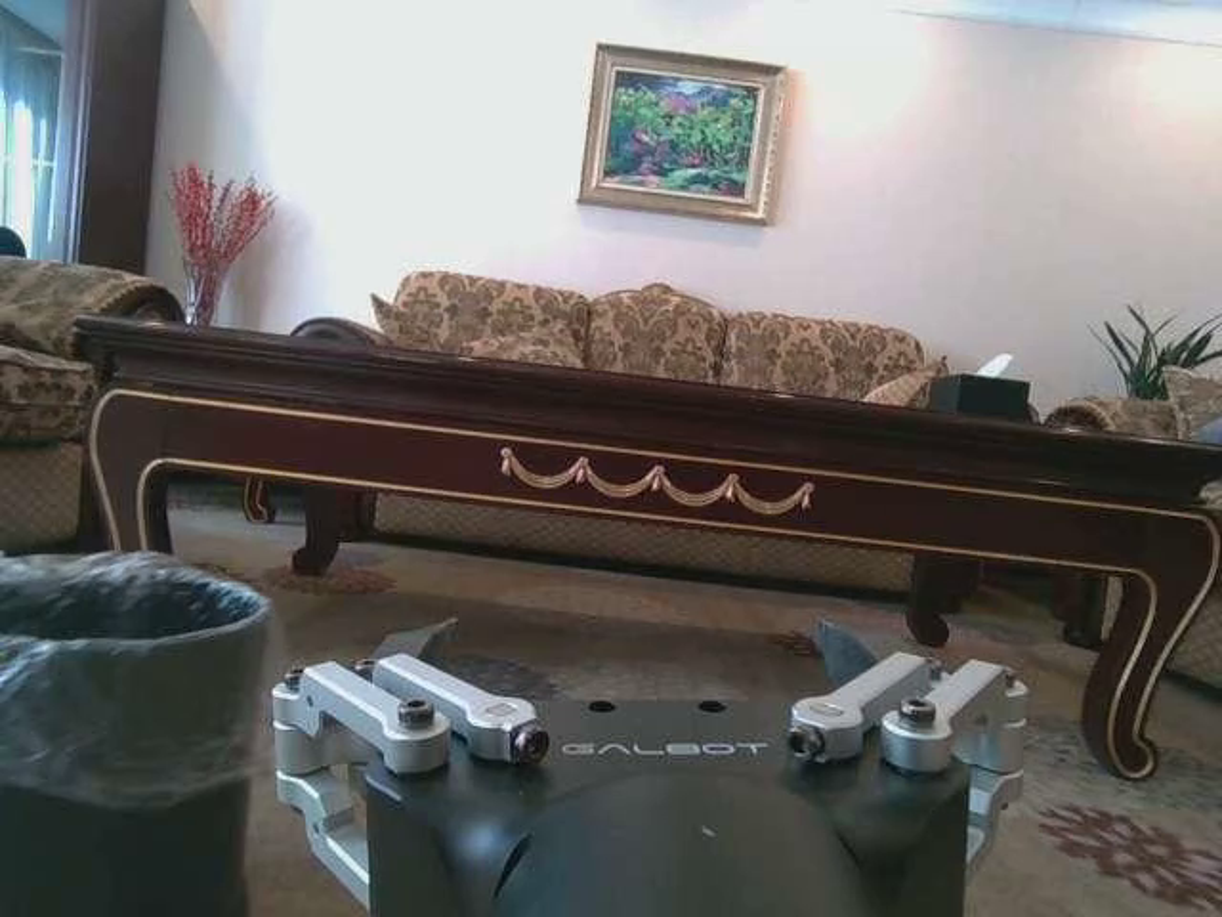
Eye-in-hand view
Q: How wide is the framed painting from the gripper's point of view in m? Roughly is fine. Format: JSON
A: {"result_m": 0.8}
Q: I'd like the distance from the camera to the framed painting. Report lengths in m. Roughly is fine. Format: JSON
A: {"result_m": 3.1}
